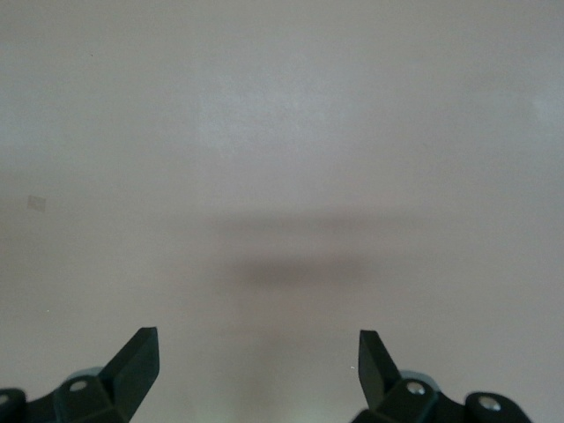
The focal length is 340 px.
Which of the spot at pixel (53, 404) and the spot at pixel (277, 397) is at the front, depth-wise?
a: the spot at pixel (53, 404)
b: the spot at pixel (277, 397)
a
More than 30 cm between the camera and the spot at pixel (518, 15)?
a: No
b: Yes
b
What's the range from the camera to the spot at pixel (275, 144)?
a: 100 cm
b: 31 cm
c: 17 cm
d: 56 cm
d
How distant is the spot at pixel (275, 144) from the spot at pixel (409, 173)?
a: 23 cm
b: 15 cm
a
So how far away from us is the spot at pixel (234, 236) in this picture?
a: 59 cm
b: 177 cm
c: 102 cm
a
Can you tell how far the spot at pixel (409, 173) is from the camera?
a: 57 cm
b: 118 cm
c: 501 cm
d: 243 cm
a
